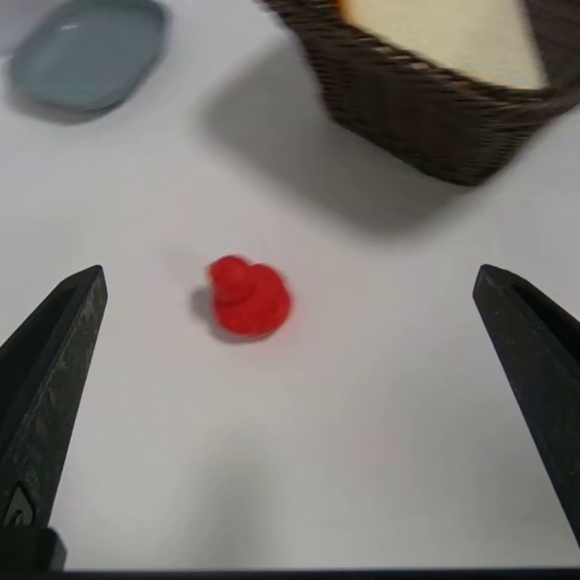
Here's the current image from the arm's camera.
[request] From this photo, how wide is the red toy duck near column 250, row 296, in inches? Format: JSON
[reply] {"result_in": 1.8}
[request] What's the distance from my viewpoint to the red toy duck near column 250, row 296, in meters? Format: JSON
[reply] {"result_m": 0.299}
